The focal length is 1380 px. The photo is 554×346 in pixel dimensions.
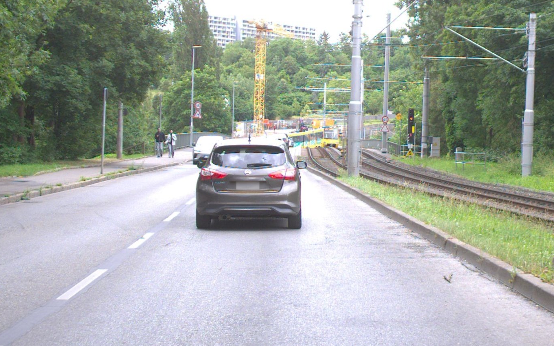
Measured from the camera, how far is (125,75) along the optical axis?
205ft

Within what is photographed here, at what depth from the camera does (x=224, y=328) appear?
37.8ft

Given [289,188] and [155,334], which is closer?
[155,334]

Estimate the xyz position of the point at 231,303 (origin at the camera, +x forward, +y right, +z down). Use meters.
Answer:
(13.26, -0.43, 1.25)

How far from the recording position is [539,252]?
17.3m

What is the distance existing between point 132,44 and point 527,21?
59.4 ft

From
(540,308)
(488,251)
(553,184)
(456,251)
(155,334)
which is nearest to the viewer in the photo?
(155,334)

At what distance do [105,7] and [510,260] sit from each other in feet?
134

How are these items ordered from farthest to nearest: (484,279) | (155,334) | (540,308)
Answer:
(484,279)
(540,308)
(155,334)

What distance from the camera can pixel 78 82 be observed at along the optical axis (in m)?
55.1

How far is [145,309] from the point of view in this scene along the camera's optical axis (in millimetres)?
12746

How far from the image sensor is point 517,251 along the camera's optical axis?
1743 centimetres

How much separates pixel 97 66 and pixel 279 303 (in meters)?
44.4

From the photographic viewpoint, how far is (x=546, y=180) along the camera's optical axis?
56.0m

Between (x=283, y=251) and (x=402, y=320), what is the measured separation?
23.9 ft

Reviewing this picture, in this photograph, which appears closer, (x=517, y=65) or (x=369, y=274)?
(x=369, y=274)

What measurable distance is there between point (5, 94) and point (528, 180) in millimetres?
25716

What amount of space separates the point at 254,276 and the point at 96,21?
137 ft

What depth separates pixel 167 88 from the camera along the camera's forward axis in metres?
62.1

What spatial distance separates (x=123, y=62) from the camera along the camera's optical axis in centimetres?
6474

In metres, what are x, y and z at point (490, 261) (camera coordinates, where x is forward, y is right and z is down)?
(16.64, 2.59, 1.06)

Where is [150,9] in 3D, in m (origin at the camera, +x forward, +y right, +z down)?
(59.22, -5.43, -6.98)

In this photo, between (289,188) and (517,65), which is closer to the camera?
(289,188)
